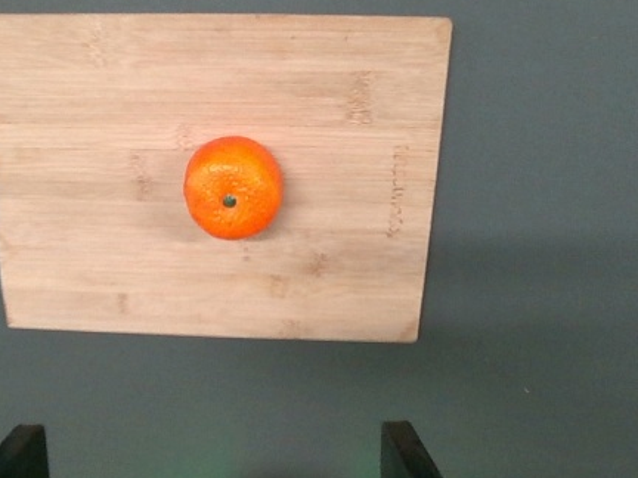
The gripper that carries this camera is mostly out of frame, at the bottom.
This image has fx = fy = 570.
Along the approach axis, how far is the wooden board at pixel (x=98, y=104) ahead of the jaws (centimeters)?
~25.5 cm.
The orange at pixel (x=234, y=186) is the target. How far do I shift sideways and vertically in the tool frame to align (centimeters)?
0.2 cm left, 8.1 cm up.
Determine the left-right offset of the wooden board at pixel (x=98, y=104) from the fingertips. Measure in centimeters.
10.0 cm left.
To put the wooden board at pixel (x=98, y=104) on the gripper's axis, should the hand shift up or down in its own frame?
Up.
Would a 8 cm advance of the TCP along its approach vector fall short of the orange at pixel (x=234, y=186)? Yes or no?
Yes.
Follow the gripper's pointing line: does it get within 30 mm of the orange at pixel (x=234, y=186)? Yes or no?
No.
